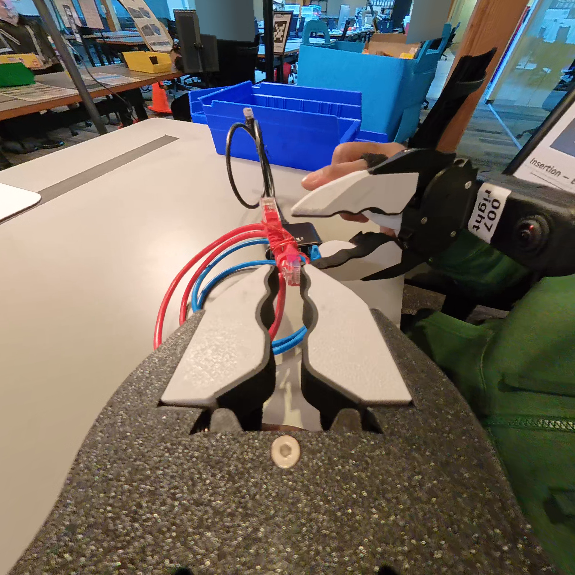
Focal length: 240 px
[request] What's the depth of the spot at (235, 168) in this frame? In inches, please. Leave out the unit.
[reply] 19.7
[request] Need the camera-distance difference: the spot at (312, 426) minus the spot at (385, 414). In inches, please. Leave out the unit.
[reply] 5.1
[request] What distance separates the spot at (530, 566) from the camera? In inches, please. Leave out the unit.
[reply] 1.5
[request] The spot at (53, 414) — depth? In inches, please. Leave out the unit.
[reply] 7.5
[request] Is the spot at (377, 70) more than 70 inches from where the picture was taken? Return a boolean.
[reply] false
